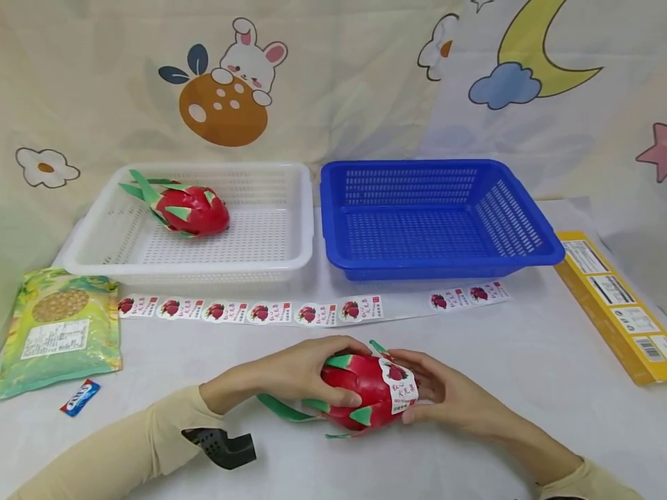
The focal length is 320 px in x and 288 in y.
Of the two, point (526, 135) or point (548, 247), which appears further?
point (526, 135)

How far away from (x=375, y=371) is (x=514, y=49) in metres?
0.524

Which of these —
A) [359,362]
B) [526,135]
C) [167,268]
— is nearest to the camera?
[359,362]

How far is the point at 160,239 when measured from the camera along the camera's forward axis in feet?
1.931

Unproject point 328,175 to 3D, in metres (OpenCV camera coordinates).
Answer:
(-0.009, -0.149, 0.577)

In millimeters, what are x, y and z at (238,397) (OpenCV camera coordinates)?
(-97, 168, 328)

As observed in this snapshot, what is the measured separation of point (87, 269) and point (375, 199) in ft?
1.655

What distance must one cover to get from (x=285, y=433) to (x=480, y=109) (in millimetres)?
613

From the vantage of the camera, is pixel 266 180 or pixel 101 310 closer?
pixel 101 310

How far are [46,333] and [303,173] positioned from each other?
1.531ft

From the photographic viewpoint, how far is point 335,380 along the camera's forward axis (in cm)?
36.4

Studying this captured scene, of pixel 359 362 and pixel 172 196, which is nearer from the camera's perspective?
pixel 359 362

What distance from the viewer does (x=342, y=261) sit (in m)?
0.569

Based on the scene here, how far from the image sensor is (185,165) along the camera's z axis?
58.7 cm

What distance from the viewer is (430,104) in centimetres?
52.7

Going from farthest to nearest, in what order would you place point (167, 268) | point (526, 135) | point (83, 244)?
point (526, 135) > point (167, 268) > point (83, 244)

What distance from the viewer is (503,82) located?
50.8 centimetres

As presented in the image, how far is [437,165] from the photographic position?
629 mm

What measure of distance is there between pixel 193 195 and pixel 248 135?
14.3 cm

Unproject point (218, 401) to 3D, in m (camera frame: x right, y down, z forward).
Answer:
(-0.116, 0.170, 0.323)

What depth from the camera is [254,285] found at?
0.529m

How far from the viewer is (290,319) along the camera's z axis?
502mm

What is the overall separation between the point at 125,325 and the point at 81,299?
78 millimetres
